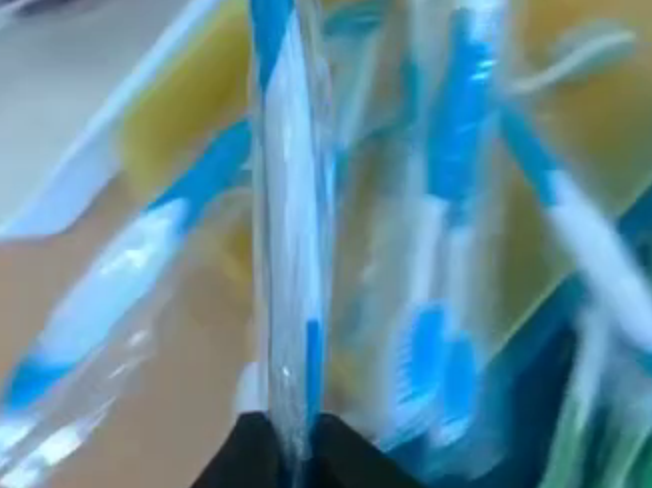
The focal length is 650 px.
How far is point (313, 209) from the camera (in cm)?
11.6
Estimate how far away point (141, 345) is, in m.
0.255
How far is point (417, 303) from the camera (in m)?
0.181
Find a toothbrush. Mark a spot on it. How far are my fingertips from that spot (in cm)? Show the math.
Where the fingertips would meet: at (297, 444), depth ≈ 10.9 cm
Toothbrush: at (611, 271), depth ≈ 17.9 cm
Ahead = object depth - fingertip depth = 17.9 - 10.9 = 7.0 cm
Right of the fingertips ≈ 9.4 cm
Down from the fingertips ≈ -3.6 cm
Total distance = sqrt(ahead^2 + right^2 + down^2) = sqrt(7.0^2 + 9.4^2 + (-3.6)^2) = 12.3 cm
